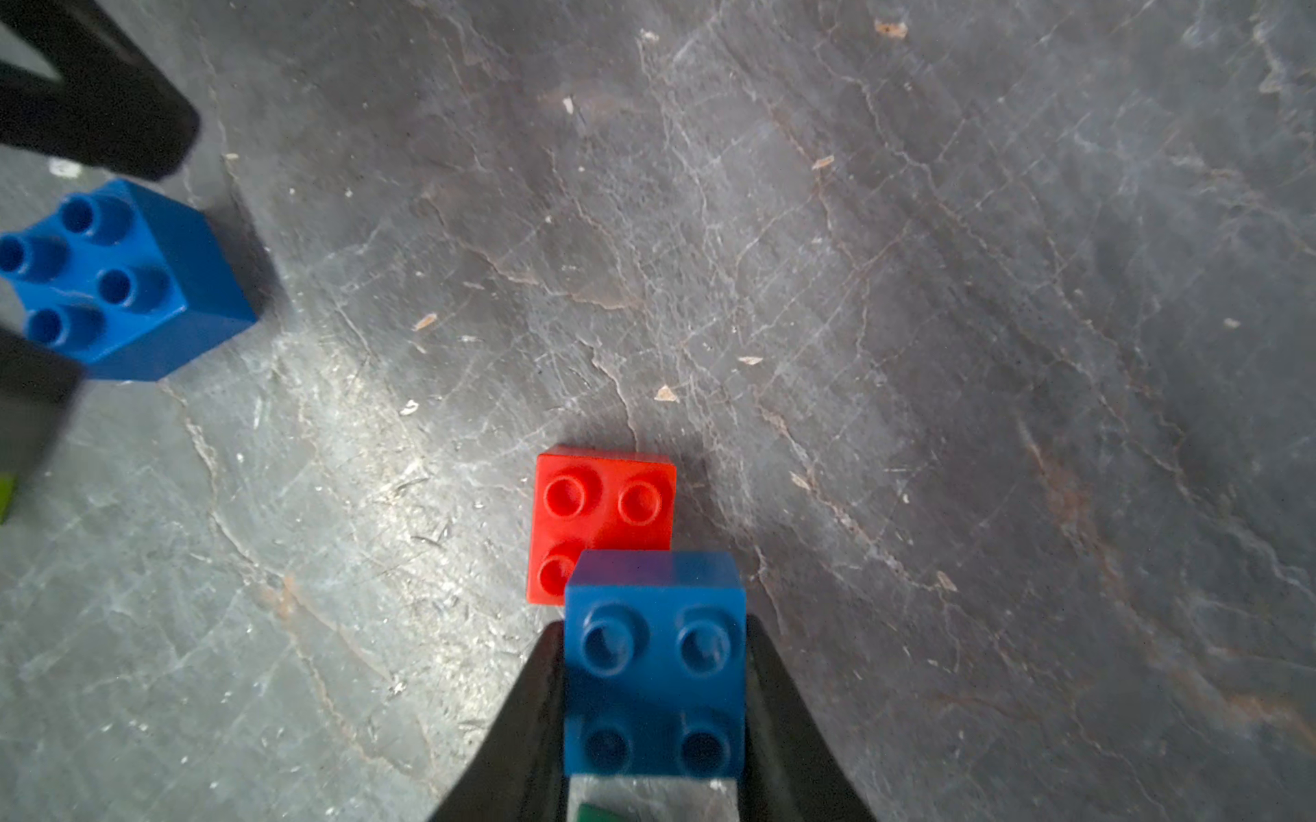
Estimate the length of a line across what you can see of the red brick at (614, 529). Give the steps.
Actual size ≈ 3.2 cm
Opposite edges: (533, 524), (672, 534)
Size in pixels = √((672 - 533)² + (534 - 524)²) = 139 px
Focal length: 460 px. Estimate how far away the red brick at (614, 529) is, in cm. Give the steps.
Distance = focal length × actual size / size in pixels = 460 × 3.2 / 139 = 10.6 cm
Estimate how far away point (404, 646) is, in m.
0.121
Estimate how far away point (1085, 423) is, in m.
0.127
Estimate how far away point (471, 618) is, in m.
0.122
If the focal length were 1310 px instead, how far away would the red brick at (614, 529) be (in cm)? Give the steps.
Distance = focal length × actual size / size in pixels = 1310 × 3.2 / 139 = 30.2 cm
